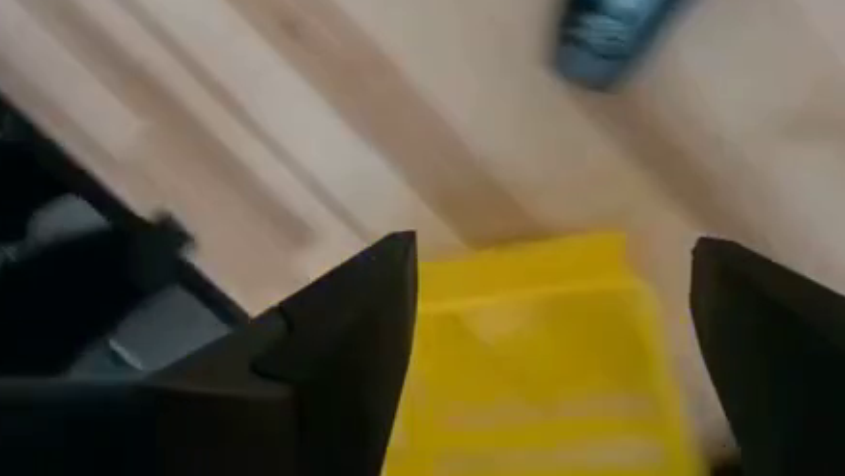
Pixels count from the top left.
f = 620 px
Does the yellow bin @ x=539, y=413 lie closer than 15 inches to the tips of the claw?
yes
